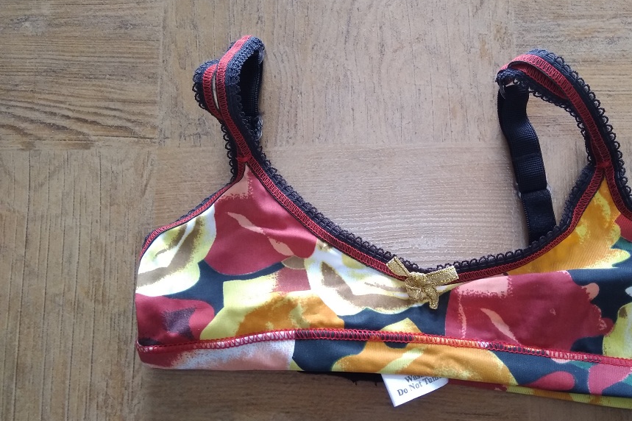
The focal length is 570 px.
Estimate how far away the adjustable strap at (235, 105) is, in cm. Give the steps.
Edge pixels: (240, 39), (234, 179)
True span ≈ 8.2 cm
Apparent span = √((240 - 234)² + (179 - 39)²) = 140 px
Depth = focal length × true span / apparent span = 570 × 8.2 / 140 = 33.4 cm
